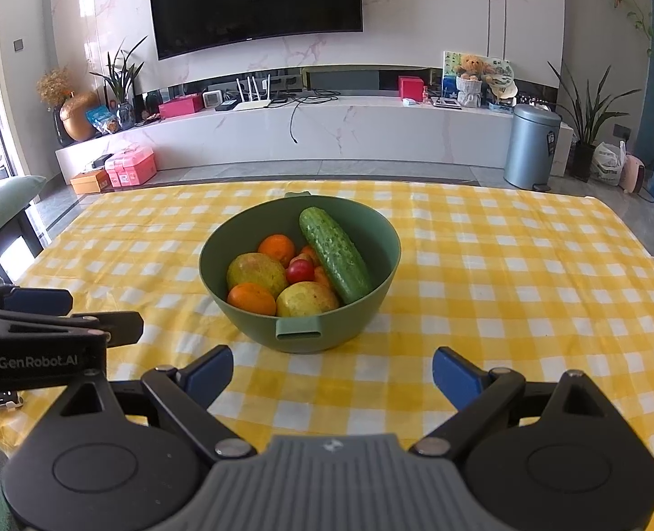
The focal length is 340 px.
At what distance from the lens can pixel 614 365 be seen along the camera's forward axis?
260 mm

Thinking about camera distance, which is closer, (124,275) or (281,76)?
(124,275)

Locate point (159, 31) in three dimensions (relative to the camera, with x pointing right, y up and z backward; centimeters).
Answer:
(-99.2, 138.0, -146.2)

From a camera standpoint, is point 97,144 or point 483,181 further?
point 97,144

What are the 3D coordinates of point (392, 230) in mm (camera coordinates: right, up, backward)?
(65, 35, -335)

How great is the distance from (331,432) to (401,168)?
1.561m

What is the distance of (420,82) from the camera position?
5.183ft

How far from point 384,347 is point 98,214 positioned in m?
0.648

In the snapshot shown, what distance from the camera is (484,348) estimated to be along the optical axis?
0.307m

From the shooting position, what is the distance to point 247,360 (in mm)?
316

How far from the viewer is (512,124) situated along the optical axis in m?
1.472

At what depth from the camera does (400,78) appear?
5.363ft

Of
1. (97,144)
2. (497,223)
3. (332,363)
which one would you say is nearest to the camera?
(332,363)

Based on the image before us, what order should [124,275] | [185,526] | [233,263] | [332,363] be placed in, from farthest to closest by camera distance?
[124,275], [233,263], [332,363], [185,526]

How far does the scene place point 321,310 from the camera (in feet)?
0.956

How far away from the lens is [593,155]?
1492mm

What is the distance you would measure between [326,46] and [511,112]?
1.066 meters

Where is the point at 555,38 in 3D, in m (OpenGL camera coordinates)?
(1.307, 1.322, -1.287)

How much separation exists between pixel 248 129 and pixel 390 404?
1.720 m

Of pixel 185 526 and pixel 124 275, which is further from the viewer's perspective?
pixel 124 275

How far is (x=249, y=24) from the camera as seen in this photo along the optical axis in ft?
4.758

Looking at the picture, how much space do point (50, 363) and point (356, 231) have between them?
338 mm

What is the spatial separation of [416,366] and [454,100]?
69.12 inches
